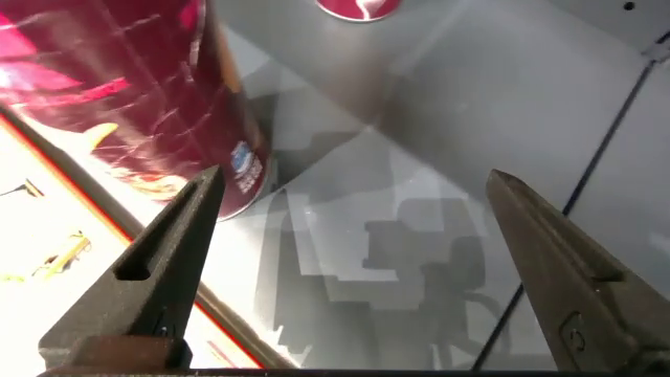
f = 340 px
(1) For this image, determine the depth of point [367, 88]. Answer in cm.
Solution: 23 cm.
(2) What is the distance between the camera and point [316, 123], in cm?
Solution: 22 cm.
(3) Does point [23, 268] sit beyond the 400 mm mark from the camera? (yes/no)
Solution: No.
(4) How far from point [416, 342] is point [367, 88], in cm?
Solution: 16 cm.
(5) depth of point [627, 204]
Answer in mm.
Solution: 209 mm.
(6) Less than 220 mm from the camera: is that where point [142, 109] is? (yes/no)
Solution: Yes.
